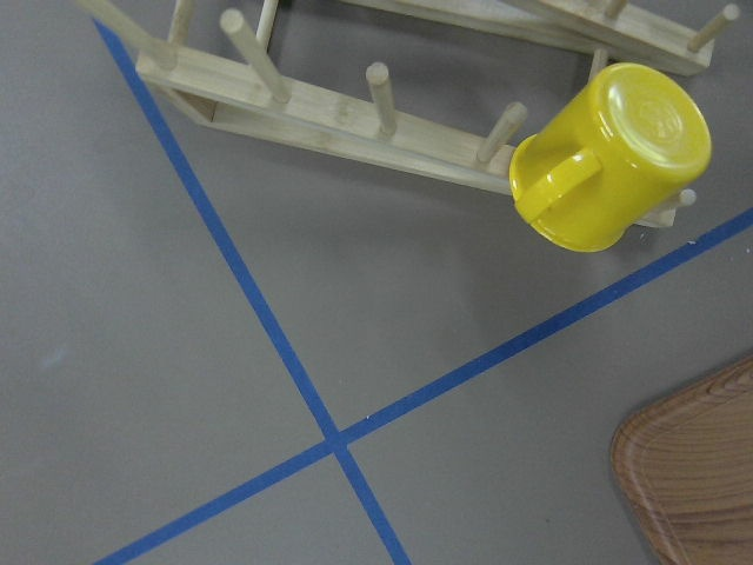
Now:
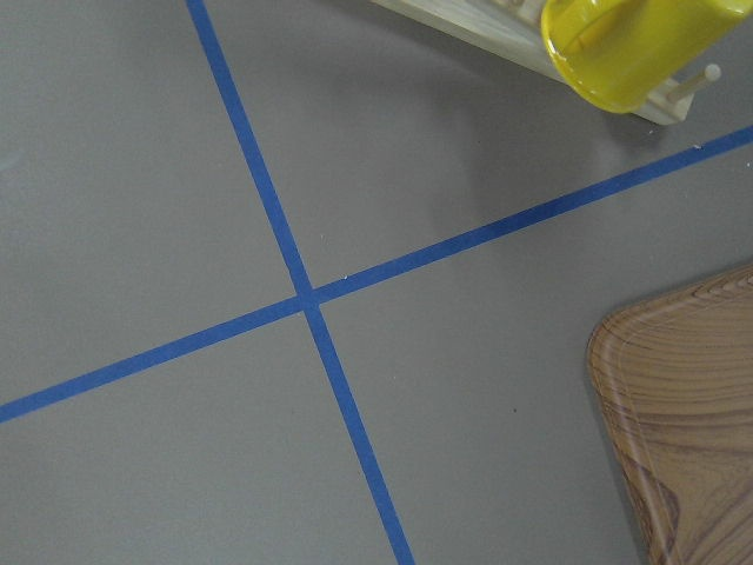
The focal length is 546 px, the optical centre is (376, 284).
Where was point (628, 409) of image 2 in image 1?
[658, 512]
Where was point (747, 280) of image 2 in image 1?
out of view
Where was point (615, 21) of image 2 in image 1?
[575, 189]
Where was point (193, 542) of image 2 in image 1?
out of view
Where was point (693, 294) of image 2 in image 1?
[708, 391]
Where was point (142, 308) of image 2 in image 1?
[191, 470]
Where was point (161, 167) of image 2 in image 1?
[188, 341]
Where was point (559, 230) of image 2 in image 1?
[564, 343]
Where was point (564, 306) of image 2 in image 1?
[580, 416]
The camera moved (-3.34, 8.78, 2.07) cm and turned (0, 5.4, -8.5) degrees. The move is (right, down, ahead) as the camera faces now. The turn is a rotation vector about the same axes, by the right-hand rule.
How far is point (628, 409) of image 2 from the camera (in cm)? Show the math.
In image 1: (658, 512)
Lens distortion: small
Corrected for the turn = (658, 512) rotated by (0, -5.4, 8.5) degrees = (561, 537)
Shift in y = 537 - 409 = 128 px
Pixels from centre = 537 - 284 = 253 px
Depth = (focal length * move down - pixels from centre * move ahead) / shift = (546 * 8.78 - 253 * 2.07) / 128 = (4793.88 - 523.71) / 128 = 4270.17 / 128 = 33.4 cm
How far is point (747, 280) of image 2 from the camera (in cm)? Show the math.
In image 1: out of view, so can't triangulate
Depth by eye: about 33.5 cm
